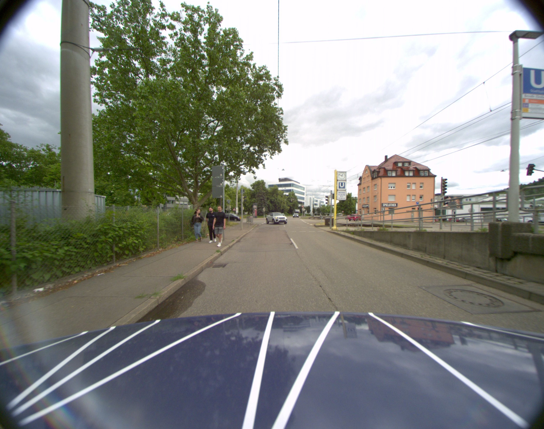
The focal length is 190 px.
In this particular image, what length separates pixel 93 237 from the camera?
182 inches

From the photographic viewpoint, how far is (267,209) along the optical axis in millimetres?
69467

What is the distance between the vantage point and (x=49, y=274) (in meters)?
3.79

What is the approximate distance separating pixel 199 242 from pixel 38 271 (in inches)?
233

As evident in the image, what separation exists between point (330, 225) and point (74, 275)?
15.7m

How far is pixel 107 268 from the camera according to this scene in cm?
504

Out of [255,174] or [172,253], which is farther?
[255,174]

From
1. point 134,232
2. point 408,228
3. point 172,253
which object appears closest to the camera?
point 134,232

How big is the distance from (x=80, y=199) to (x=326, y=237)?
35.0 ft

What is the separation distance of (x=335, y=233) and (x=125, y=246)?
11.1 meters

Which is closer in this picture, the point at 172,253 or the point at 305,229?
the point at 172,253

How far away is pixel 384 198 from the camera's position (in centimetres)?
5056

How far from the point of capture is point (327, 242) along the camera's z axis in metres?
9.60

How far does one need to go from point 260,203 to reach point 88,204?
6250 centimetres

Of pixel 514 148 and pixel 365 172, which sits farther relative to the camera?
pixel 365 172

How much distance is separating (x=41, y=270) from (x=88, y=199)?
2219mm

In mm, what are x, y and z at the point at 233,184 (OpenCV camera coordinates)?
(-5919, -4927, 28785)

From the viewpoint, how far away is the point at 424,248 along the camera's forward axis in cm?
587

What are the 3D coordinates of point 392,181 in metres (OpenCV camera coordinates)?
(31.34, -9.27, 50.30)

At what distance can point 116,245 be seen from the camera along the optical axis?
5.31 meters

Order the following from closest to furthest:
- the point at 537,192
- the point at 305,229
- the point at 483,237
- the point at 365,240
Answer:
the point at 537,192
the point at 483,237
the point at 365,240
the point at 305,229

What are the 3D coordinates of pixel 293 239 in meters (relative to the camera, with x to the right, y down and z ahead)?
(1.13, 1.32, 10.87)

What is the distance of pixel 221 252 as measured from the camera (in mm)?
7708
